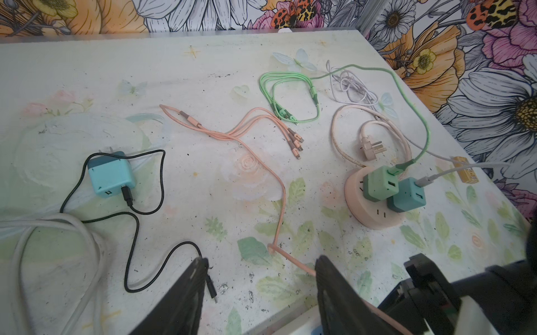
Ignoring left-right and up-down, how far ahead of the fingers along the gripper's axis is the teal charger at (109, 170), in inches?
Close to 5.9 in.
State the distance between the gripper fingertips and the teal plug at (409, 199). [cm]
29.3 cm away.
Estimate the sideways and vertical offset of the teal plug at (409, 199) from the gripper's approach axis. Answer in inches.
The gripper should go 8.9 in right and 3.5 in down.
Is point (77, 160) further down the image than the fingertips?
No.
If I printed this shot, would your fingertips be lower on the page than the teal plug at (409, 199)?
Yes.
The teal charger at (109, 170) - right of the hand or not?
no
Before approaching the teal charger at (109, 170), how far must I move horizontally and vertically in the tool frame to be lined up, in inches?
Move 7.5 in left and 1.1 in down.
